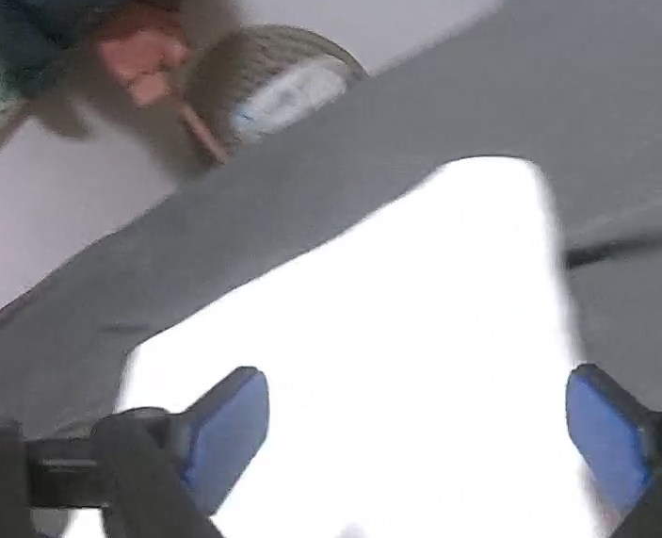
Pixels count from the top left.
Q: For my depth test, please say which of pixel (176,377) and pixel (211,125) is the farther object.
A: Pixel (211,125)
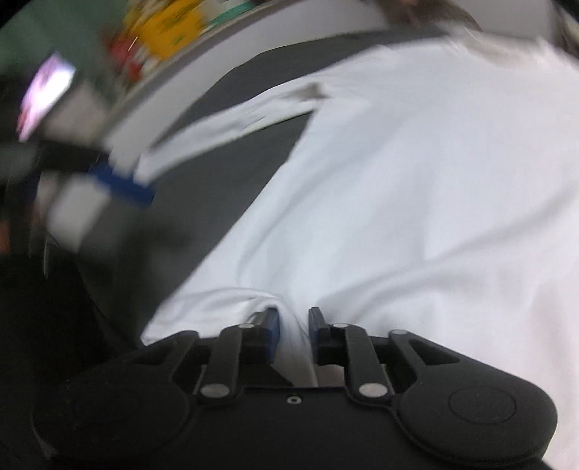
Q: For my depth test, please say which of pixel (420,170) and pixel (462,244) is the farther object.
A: Pixel (420,170)
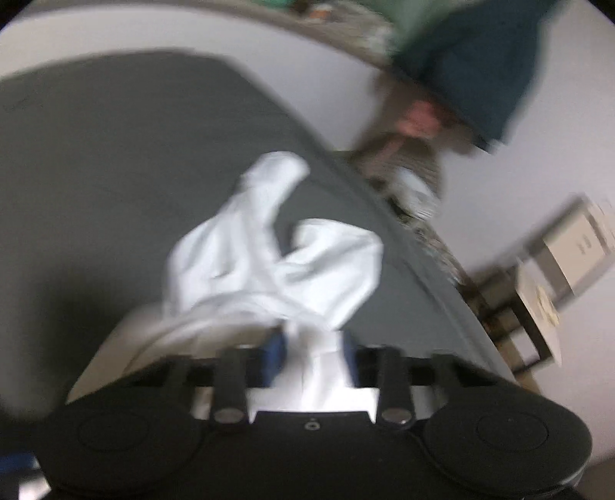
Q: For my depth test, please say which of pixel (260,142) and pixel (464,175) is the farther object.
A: Pixel (464,175)
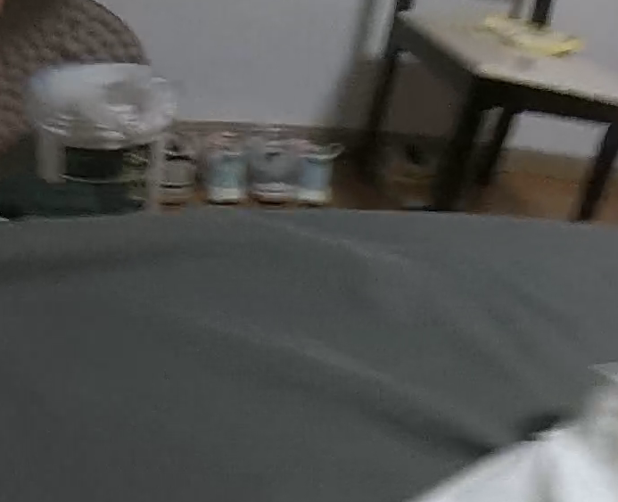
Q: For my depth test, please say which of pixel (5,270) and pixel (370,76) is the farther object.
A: Pixel (370,76)
